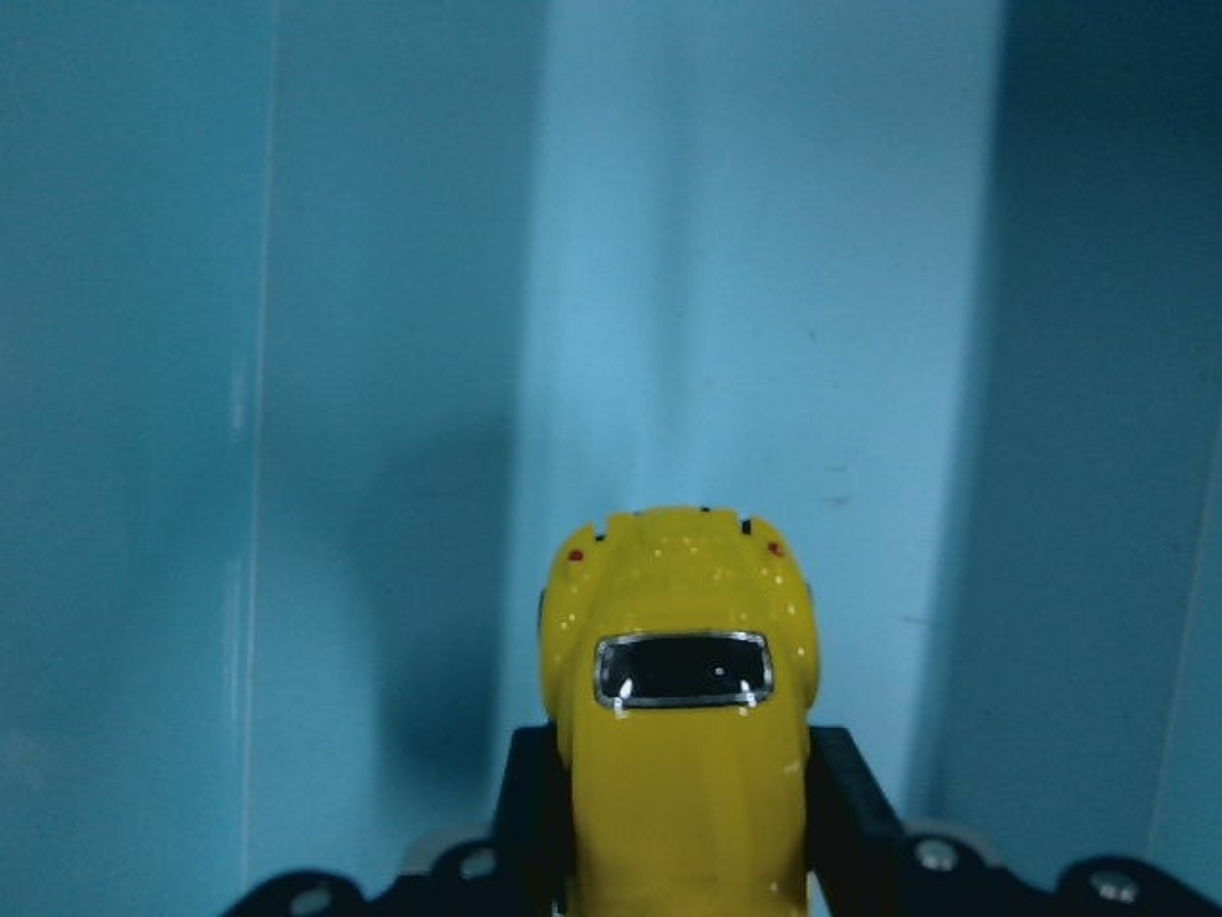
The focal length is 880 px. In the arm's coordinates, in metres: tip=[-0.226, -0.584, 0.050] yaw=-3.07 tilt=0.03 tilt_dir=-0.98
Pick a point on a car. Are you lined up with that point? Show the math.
Car: pixel (676, 616)
Where the gripper would land: (682, 784)
Gap right in the picture ≈ -0.002 m
Gap up in the picture ≈ 0.034 m
Picture right, in the arm's axes = (cos(yaw), sin(yaw)) = (cos(-3.07), sin(-3.07)) = (-0.997, -0.072)
Picture up, in the arm's axes = (-sin(yaw), cos(yaw)) = (0.072, -0.997)
Move = gap right × picture right + gap up × picture up = -0.002 × (-0.997, -0.072) + 0.034 × (0.072, -0.997) = (0.004, -0.034) m
Target = tip + move = (-0.226, -0.584) + (0.004, -0.034) = (-0.222, -0.618) m
Length of the move = √(0.004² + (-0.034)²) = 0.034 m
Lined up (within 0.02 m)? 0.034 ≥ 0.02, so no
